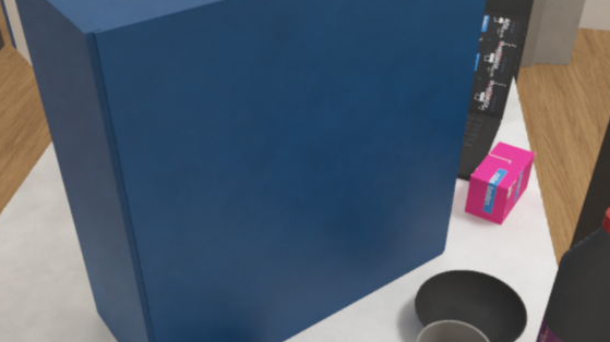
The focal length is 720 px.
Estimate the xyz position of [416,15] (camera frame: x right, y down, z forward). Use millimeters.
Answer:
(126, -175, 819)

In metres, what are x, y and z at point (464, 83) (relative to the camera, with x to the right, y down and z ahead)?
(0.207, -0.114, 0.935)

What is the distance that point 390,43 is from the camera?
0.815 m

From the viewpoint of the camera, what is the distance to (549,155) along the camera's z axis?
9.156ft

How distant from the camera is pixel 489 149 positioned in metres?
1.340

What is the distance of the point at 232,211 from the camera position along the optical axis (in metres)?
0.795

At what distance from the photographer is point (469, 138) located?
1.365m

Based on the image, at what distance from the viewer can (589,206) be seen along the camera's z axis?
5.719 ft

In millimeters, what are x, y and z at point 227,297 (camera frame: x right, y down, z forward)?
(-93, 153, 860)

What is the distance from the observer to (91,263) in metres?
0.927

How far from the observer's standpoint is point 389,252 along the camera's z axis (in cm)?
102.4

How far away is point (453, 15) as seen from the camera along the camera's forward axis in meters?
0.857
